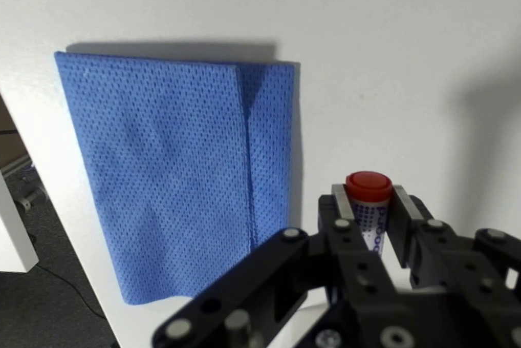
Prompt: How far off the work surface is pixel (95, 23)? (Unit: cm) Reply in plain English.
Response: Pixel (95, 23) is 0.0 cm above the work surface.

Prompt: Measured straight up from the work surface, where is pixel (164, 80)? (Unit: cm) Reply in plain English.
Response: Measured up from the work surface, pixel (164, 80) is at 1.8 cm.

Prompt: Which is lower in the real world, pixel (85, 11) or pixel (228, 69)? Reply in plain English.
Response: The one that's lower is pixel (85, 11).

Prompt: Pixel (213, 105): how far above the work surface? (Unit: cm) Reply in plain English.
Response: Measured up from the work surface, pixel (213, 105) is at 1.6 cm.

